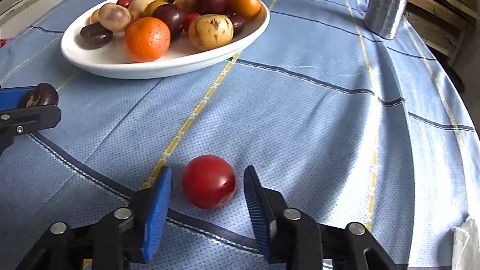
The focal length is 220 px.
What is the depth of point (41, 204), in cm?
11.8
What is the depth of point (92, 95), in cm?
19.6
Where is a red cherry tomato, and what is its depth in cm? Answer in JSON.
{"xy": [208, 180], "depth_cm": 11.3}
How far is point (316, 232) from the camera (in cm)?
6.3
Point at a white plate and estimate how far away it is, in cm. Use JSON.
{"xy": [180, 62], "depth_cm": 16.3}
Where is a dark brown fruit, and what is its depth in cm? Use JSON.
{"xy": [95, 36], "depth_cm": 22.4}
